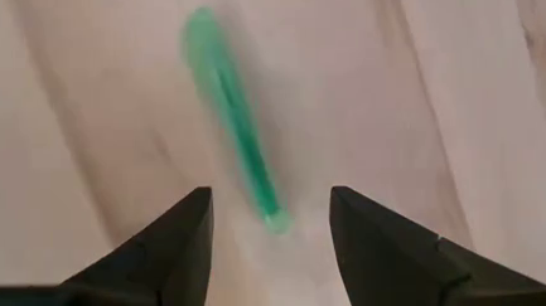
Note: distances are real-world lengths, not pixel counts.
the spot at pixel [174, 147] distance from the spot at pixel [198, 208]	7 cm
camera-to-green marker at [233, 113] distance	16 cm
the spot at pixel [198, 208] camera distance	9 cm
camera range to the spot at pixel [68, 210]	15 cm
